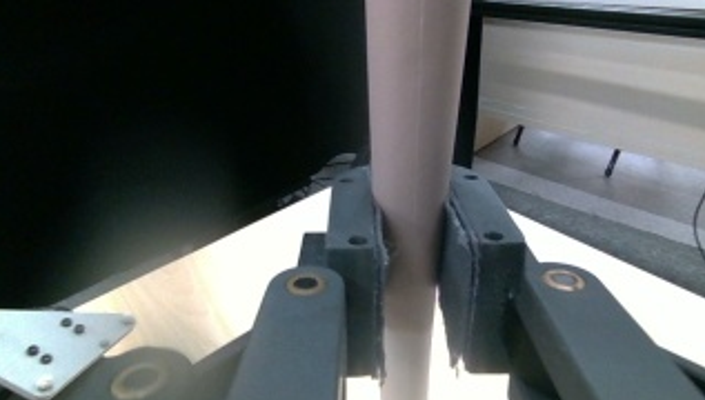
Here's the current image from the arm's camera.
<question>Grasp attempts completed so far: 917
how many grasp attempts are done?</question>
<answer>917 grasp attempts</answer>
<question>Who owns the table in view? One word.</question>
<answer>Unknown</answer>
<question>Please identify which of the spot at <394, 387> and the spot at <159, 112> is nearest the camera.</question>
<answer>the spot at <394, 387></answer>
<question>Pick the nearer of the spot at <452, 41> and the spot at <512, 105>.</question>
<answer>the spot at <452, 41></answer>
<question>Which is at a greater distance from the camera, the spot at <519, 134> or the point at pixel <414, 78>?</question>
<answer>the spot at <519, 134></answer>
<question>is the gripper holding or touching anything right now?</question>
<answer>Yes, it has a smooth, pinkish upright cylinder between its jaws.</answer>
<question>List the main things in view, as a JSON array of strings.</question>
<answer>["gripper", "pinkish cylinder", "light wooden table", "black panel", "metal plate with holes", "floor"]</answer>
